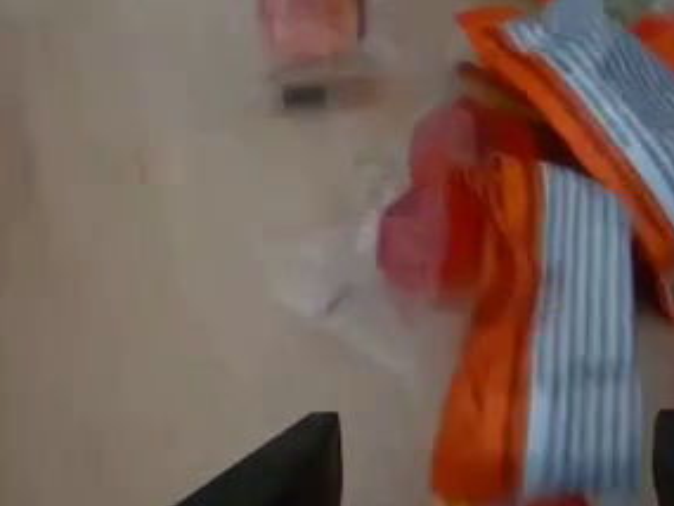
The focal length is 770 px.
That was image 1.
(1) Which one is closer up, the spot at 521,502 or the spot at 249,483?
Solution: The spot at 249,483.
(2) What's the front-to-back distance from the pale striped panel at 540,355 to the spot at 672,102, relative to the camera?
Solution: 0.9 inches.
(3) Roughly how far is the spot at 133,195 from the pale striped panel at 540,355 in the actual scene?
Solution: 3.6 inches.
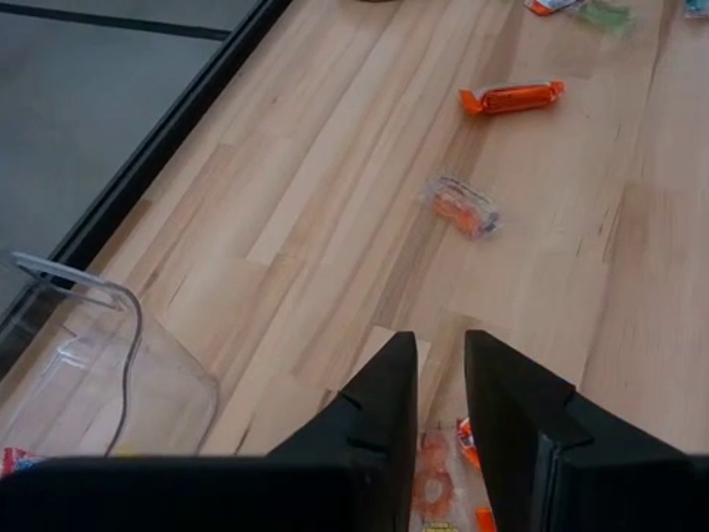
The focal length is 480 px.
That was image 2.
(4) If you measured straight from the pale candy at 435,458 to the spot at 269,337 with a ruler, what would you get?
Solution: 5.5 inches.
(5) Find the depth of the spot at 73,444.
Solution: 13.0 inches.
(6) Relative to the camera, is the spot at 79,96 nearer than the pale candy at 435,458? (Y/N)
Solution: N.
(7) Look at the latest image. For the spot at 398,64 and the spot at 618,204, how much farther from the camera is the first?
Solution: 5.1 inches.
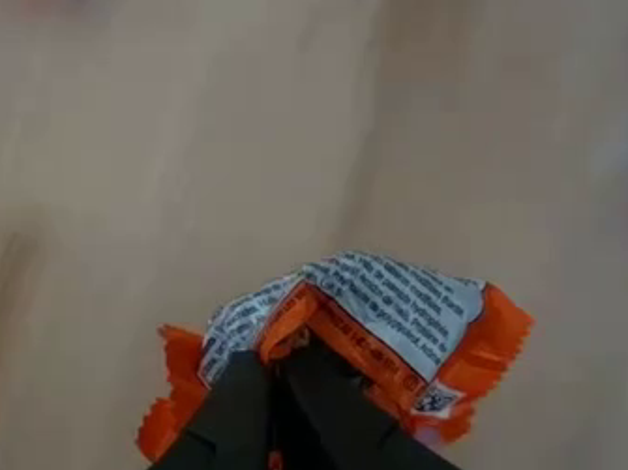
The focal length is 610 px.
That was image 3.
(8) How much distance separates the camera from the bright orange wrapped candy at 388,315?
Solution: 4.4 inches.
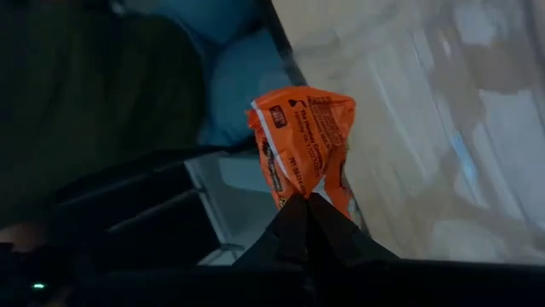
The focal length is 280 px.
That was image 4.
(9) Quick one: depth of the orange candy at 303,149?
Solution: 4.0 inches.
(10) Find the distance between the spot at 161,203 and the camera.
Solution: 81.2 inches.
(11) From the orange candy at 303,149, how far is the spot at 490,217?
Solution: 9.4 inches.
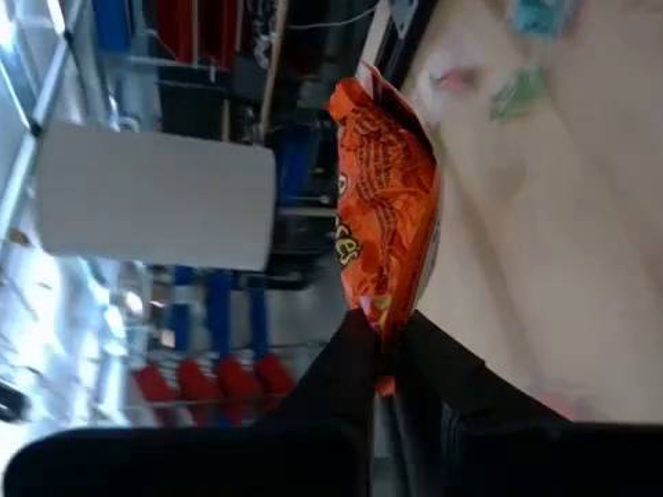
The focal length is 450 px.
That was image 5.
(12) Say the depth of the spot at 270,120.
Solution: 120.3 inches.
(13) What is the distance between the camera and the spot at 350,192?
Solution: 4.2 inches.
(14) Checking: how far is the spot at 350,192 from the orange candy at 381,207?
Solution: 0.4 inches.
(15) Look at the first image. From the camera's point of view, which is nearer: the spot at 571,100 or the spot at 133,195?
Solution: The spot at 571,100.
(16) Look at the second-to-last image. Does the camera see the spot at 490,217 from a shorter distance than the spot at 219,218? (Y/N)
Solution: Y.
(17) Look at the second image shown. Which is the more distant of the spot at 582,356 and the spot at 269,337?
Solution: The spot at 269,337.
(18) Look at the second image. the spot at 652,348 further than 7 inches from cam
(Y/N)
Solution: Y.
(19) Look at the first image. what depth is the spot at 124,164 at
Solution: 6.6 inches.
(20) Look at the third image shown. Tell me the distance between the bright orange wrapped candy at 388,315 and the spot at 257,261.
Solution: 1.9 inches.
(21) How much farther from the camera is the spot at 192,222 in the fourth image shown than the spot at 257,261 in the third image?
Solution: 79.6 inches.
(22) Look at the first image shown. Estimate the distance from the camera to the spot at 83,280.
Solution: 6.1 inches.
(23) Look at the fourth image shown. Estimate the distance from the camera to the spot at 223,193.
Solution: 84.1 inches.
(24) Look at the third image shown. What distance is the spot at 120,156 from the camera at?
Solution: 6.0 inches.
